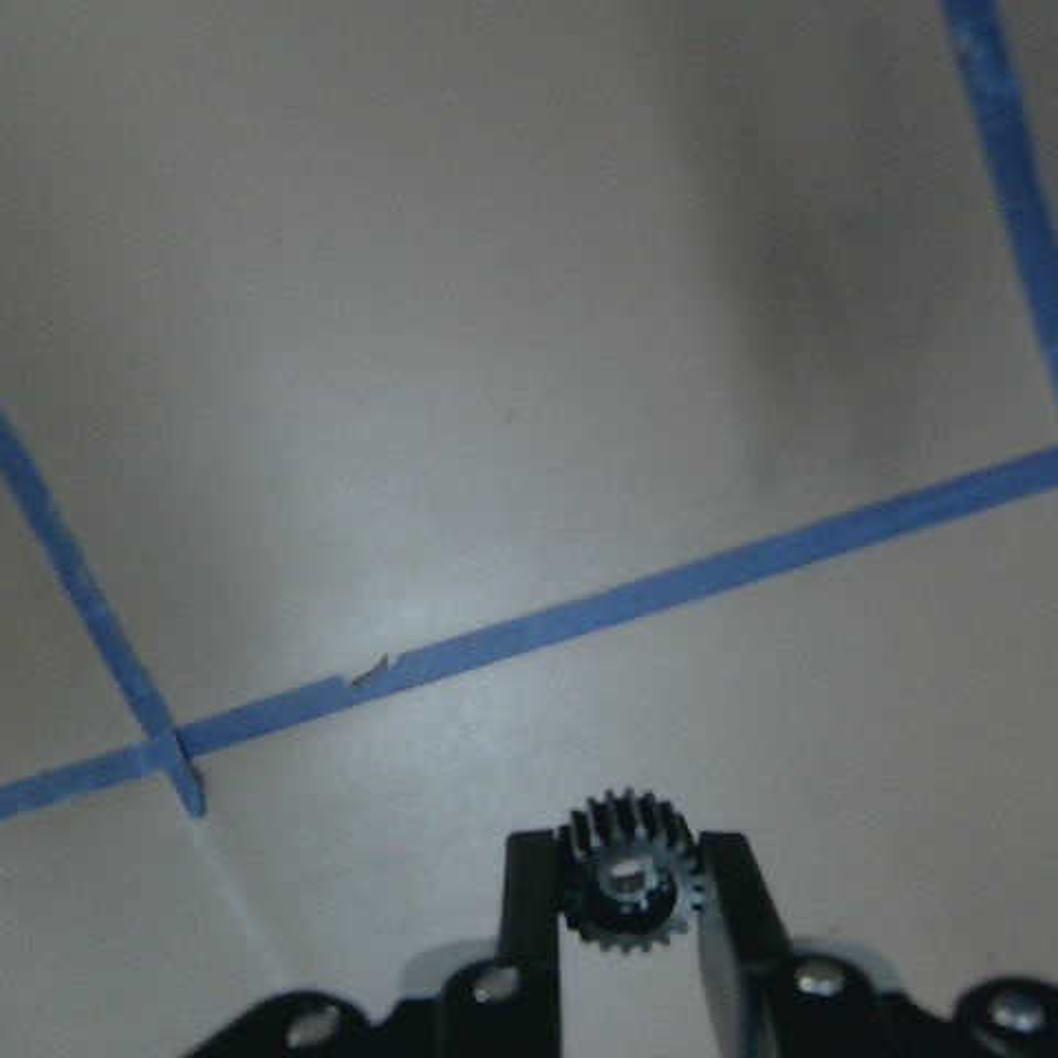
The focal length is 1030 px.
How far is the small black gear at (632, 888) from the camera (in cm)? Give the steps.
Actual size ≈ 2.1 cm
Opposite edges: (626, 790), (637, 948)
Size in the image = √((637 − 626)² + (948 − 790)²) = 158 px
Depth = focal length × actual size ÷ size in the image = 1030 × 2.1 ÷ 158 = 13.7 cm
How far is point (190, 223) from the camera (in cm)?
23.6
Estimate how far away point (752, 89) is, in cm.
21.7
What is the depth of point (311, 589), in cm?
26.2
